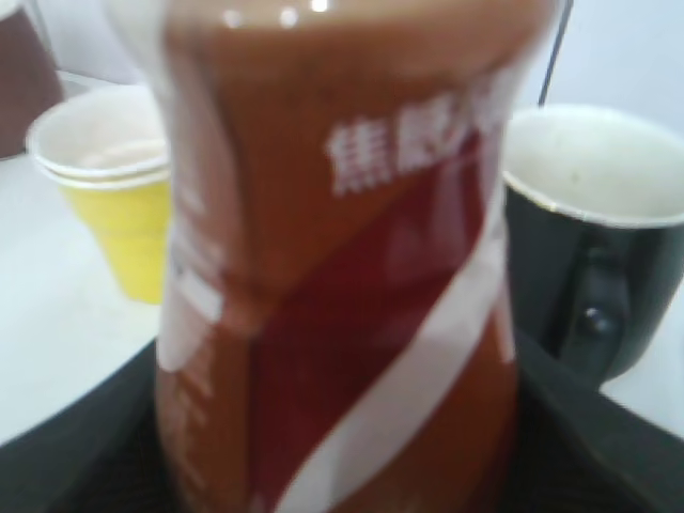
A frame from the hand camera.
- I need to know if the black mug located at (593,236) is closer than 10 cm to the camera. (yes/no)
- no
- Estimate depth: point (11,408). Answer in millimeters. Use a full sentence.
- Seen from the camera, point (11,408) lies at a depth of 266 mm.
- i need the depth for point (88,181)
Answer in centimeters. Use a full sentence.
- Measured from the camera, point (88,181) is 19.8 cm away.
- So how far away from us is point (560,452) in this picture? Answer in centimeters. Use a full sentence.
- The distance between the lens and point (560,452) is 7.1 cm.
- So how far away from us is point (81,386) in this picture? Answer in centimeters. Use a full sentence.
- In this image, the depth of point (81,386) is roughly 27.3 cm.
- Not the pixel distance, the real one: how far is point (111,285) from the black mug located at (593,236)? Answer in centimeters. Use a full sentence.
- From point (111,285) to the black mug located at (593,236) it is 26.9 cm.
